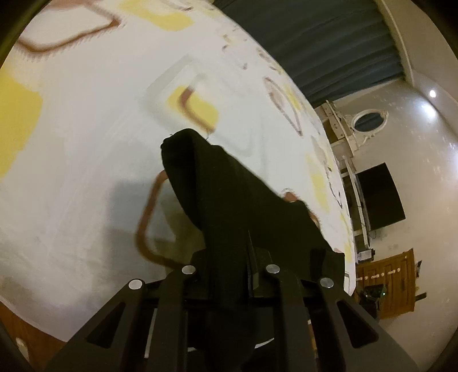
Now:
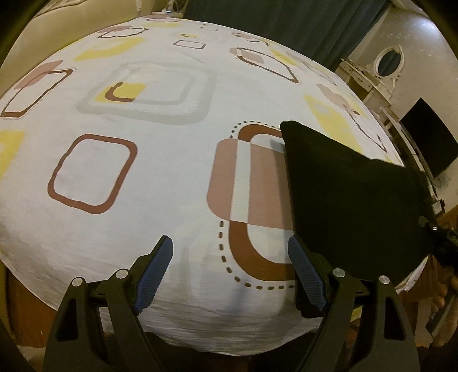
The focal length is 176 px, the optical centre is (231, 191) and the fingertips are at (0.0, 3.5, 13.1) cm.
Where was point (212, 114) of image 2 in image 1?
[271, 178]
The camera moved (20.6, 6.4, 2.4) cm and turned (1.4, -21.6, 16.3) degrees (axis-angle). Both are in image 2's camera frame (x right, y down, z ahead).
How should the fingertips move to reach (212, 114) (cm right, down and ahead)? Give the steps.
Same point in image 1: (271, 178)
Lens distortion: small
Corrected for the turn = (271, 178) rotated by (-1.4, 21.6, -16.3) degrees = (344, 157)
Shift in x = 344 - 212 = 132 px
Pixels from centre = 344 - 231 = 113 px
Depth = (focal length * move right - pixels from centre * move ahead) / shift = (176 * 20.6 - 113 * 2.4) / 132 = (3625.6 - 271.2) / 132 = 3354.4 / 132 = 25.4 cm
Right of the camera: about -2.9 cm
Down from the camera: about -11.9 cm
Offset = (right, down, depth) - fingertips = (-2.9, -11.9, 25.4) - (0.0, 3.5, 13.1) = (-2.9, -15.4, 12.3) cm
Is that point where the fingertips would close? no
